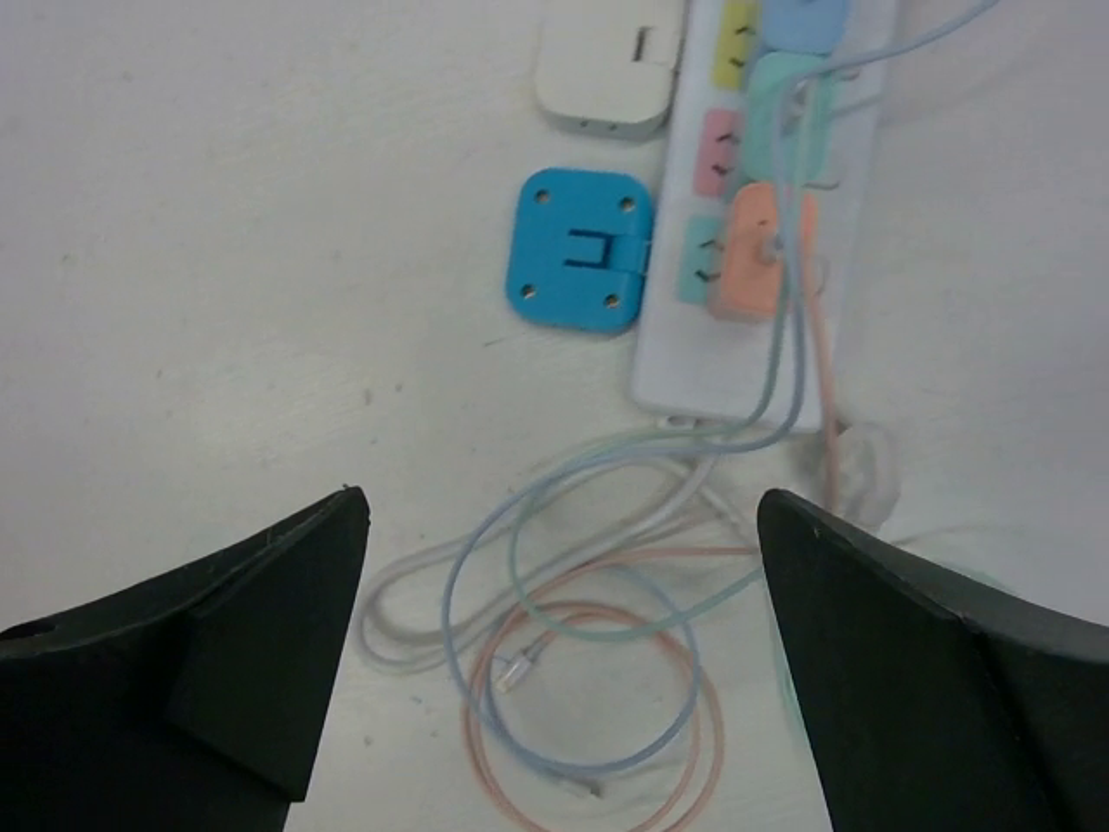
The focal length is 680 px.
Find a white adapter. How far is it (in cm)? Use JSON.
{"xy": [603, 70], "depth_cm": 29.1}
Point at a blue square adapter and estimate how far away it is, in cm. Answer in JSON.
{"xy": [581, 252], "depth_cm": 27.9}
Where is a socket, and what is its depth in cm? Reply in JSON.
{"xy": [685, 356], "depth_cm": 28.4}
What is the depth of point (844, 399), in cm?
29.3
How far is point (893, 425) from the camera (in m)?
0.292
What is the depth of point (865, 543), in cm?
11.1
